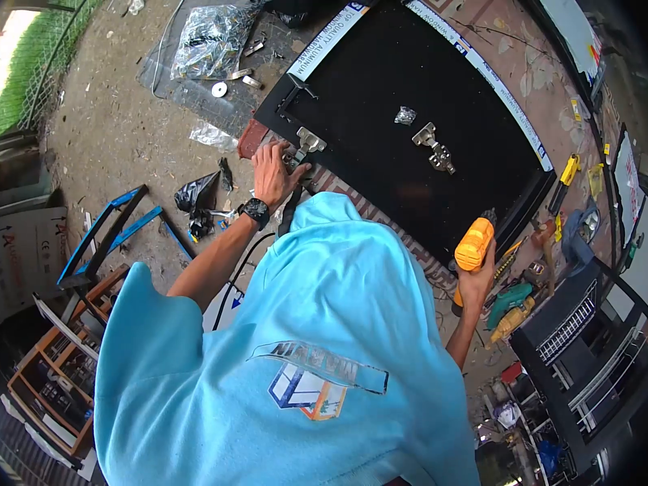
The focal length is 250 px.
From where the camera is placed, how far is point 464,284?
387 millimetres

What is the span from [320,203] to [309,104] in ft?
0.66

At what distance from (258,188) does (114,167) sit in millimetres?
1473

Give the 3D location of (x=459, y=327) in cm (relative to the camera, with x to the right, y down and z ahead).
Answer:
(24.6, 15.3, 38.3)

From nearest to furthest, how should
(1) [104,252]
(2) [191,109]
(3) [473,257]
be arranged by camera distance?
1. (3) [473,257]
2. (2) [191,109]
3. (1) [104,252]

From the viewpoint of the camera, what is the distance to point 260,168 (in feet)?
1.46

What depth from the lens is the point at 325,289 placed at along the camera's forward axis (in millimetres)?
286

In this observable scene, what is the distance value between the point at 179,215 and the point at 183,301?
1.22 meters

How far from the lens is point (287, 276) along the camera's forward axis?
1.091 feet

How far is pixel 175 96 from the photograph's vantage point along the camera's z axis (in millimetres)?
409

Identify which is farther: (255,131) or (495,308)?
(495,308)

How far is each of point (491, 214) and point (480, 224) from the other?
8.0cm

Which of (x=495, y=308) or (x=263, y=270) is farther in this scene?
(x=495, y=308)

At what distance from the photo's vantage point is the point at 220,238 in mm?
391

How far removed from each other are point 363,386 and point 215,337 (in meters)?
0.15

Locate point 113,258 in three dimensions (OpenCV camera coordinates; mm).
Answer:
(-1507, 119, 1310)

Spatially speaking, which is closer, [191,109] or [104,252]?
[191,109]

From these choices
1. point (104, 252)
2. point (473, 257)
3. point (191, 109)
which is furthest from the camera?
point (104, 252)

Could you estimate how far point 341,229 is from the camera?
37.2 centimetres

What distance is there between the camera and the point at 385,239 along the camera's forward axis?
0.36 m

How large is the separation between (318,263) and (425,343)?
17.3 cm

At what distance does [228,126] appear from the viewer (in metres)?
0.45

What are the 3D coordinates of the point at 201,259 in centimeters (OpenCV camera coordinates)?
(-18.6, 2.6, 34.5)
